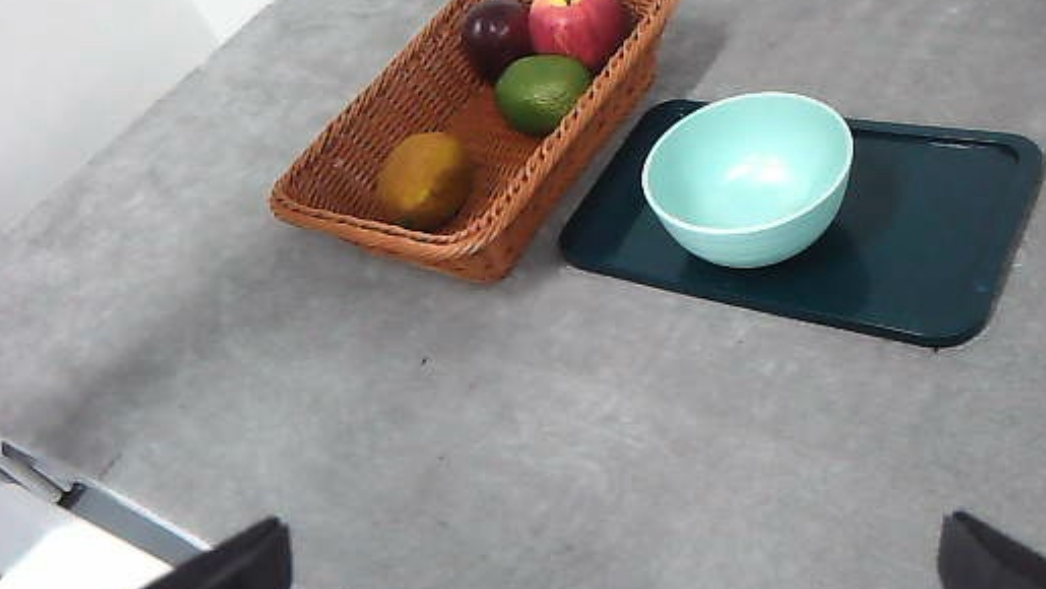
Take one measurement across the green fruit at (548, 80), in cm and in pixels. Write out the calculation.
Real size ≈ 6.4 cm
Opposite edges: (507, 121), (572, 57)
Size in the image = √((572 - 507)² + (121 - 57)²) = 91 px
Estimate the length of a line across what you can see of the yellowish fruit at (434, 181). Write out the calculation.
Real size ≈ 6.4 cm
Opposite edges: (376, 181), (472, 181)
Size in the image = 472 - 376 = 96 px
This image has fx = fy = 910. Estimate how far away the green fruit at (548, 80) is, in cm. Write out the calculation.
Distance = focal length × real size / size in the image = 910 × 6.4 / 91 = 64.0 cm
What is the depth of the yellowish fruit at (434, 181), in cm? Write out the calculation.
Distance = focal length × real size / size in the image = 910 × 6.4 / 96 = 60.7 cm
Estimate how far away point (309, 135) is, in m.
0.777
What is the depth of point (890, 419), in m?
0.459
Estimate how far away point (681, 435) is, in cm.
48.5
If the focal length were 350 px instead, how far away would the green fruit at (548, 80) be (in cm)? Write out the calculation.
Distance = focal length × real size / size in the image = 350 × 6.4 / 91 = 24.6 cm
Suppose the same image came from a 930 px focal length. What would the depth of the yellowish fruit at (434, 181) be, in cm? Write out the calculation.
Distance = focal length × real size / size in the image = 930 × 6.4 / 96 = 62.0 cm
